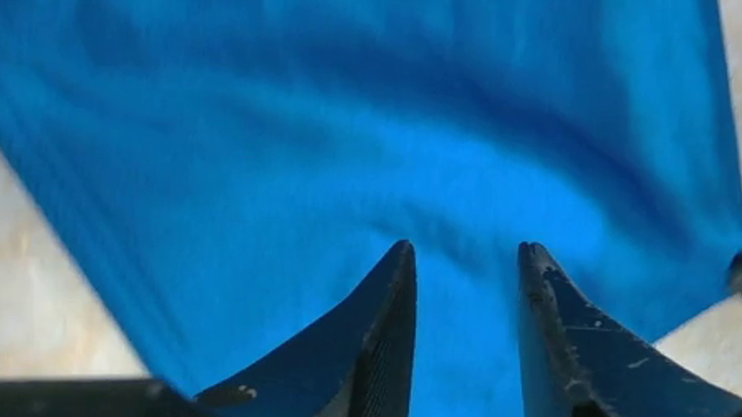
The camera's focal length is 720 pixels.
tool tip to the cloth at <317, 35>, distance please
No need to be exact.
~9 centimeters
